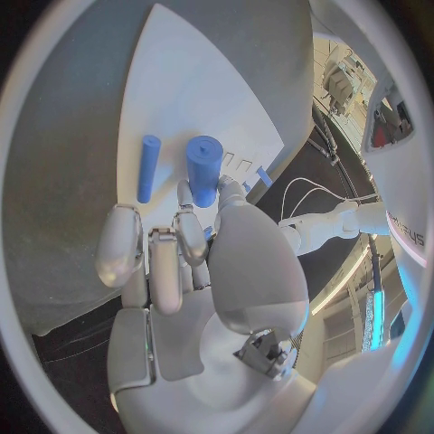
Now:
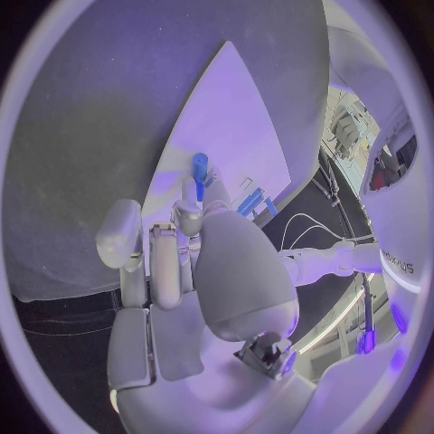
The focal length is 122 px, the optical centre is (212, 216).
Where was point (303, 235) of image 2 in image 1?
[303, 200]
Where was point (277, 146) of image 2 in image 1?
[259, 109]
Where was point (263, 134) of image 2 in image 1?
[238, 98]
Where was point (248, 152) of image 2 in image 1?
[222, 124]
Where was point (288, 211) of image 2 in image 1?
[285, 177]
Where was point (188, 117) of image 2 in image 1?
[131, 108]
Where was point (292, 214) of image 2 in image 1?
[289, 180]
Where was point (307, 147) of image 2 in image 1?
[297, 107]
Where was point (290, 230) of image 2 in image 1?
[289, 197]
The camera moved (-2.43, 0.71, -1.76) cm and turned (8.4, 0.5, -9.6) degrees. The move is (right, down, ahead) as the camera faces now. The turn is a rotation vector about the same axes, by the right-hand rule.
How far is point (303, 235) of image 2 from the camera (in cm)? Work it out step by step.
Match in image 1: (303, 200)
Lens distortion: too large to triangulate
Depth ≈ 63.4 cm
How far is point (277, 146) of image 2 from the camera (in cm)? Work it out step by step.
Match in image 1: (259, 109)
Lens distortion: too large to triangulate
Depth ≈ 16.4 cm
